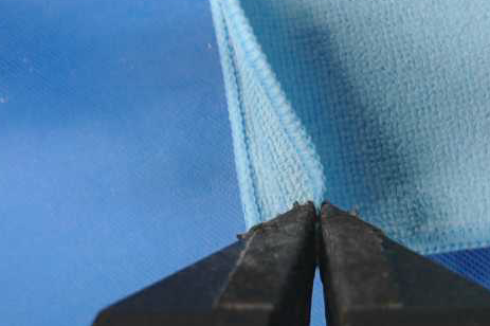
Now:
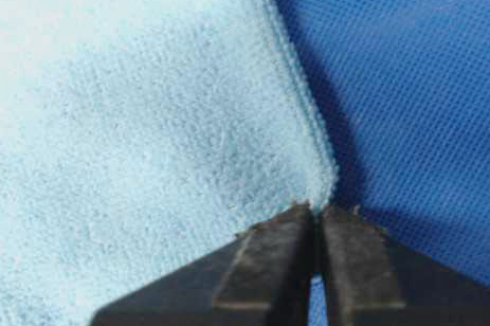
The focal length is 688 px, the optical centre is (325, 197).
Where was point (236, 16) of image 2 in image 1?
out of view
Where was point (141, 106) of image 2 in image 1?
out of view
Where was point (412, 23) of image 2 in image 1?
out of view
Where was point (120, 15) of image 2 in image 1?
out of view
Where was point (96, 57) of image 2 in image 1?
out of view
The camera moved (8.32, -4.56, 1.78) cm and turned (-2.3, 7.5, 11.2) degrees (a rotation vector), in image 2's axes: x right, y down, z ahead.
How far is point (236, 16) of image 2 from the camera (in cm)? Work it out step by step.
Match in image 1: out of view, so can't triangulate
Estimated depth ≈ 17.9 cm
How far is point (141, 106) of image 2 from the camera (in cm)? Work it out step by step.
Match in image 1: out of view, so can't triangulate
Estimated depth ≈ 18.4 cm
